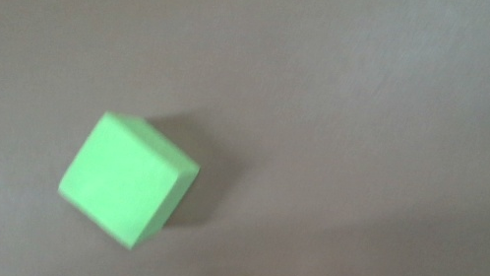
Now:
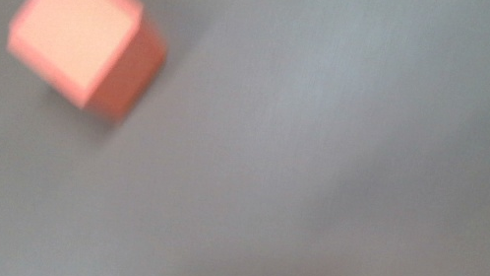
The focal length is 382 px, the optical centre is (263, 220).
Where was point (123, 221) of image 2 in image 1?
[259, 30]
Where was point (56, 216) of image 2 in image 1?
out of view
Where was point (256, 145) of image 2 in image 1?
[429, 5]
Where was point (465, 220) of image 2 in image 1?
out of view
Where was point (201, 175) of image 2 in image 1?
[359, 15]
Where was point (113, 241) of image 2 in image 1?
[240, 47]
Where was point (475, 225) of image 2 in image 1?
out of view
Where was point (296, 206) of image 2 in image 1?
[439, 88]
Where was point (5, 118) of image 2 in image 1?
out of view
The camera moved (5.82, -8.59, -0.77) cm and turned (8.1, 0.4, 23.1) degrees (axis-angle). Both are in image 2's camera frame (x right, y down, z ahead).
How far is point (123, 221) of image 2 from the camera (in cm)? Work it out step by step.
In image 1: (259, 30)
Lens distortion: small
Without the rotation = (259, 30) rotated by (-8.1, -0.4, -23.1) degrees = (197, 108)
Disparity in y = 108 − 221 = -113 px
Pixels from centre = 108 − 220 = -112 px
Depth = (focal length × move down − pixels from centre × move ahead) ÷ disparity = (382 × (-8.59) − (-112) × (-0.77)) ÷ (-113) = (-3281.38 − 86.24) ÷ (-113) = -3367.62 ÷ (-113) = 29.8 cm
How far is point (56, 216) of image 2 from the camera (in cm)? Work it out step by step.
In image 1: out of view, so can't triangulate
Depth by eye ≈ 29.5 cm
